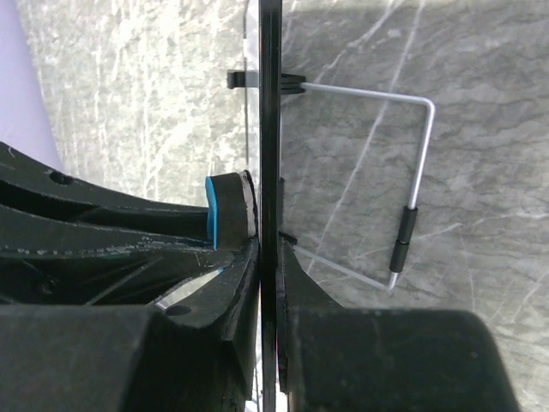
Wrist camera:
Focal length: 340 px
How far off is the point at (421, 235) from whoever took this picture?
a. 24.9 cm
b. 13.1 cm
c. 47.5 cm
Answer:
a
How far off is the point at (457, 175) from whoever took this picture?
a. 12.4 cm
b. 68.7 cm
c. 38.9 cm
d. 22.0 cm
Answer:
d
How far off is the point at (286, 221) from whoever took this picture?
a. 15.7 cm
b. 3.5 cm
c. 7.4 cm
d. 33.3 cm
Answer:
d
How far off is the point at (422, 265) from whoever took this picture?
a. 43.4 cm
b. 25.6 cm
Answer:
b
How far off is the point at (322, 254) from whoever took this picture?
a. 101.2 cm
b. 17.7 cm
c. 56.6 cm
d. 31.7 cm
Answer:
d
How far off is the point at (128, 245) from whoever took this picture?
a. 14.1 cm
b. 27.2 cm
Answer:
a
